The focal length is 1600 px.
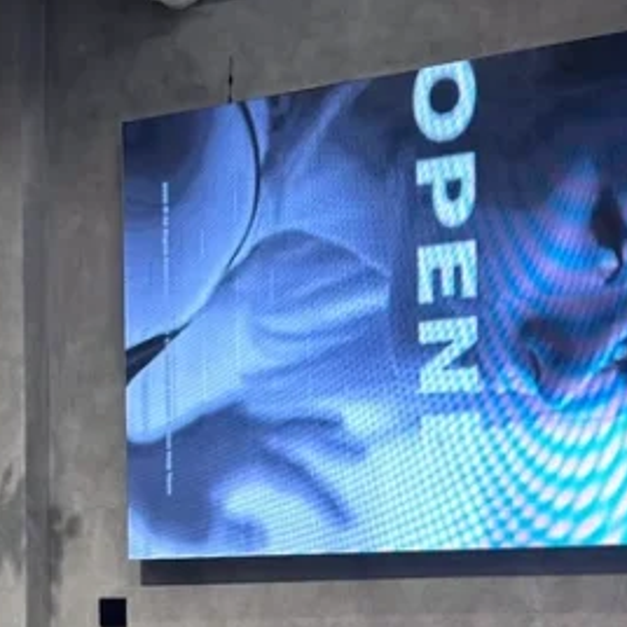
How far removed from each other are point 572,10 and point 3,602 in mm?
2234

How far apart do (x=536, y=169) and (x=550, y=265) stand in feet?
0.82

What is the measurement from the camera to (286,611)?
14.1ft

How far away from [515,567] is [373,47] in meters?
1.45

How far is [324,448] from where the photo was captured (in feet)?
13.8

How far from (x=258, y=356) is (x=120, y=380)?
0.49 metres

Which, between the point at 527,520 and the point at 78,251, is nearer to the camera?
the point at 527,520

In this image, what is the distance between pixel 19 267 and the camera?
15.1 feet

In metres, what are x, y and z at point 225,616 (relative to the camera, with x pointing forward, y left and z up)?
(4.35, 0.24, -0.84)

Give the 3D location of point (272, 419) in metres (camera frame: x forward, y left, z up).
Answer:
(4.29, 0.11, -0.29)

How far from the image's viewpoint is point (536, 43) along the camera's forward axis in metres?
4.20

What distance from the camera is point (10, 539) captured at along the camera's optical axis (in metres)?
4.50

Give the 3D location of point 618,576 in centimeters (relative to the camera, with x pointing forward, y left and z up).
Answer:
(391, -75, -65)

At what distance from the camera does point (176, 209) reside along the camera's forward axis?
178 inches

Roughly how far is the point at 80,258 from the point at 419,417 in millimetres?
1216

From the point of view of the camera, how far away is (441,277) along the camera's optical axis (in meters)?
4.14

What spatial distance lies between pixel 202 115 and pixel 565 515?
1.54 meters

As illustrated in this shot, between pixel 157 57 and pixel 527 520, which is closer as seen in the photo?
pixel 527 520

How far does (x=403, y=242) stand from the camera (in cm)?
421

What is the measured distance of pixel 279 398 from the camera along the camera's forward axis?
429cm
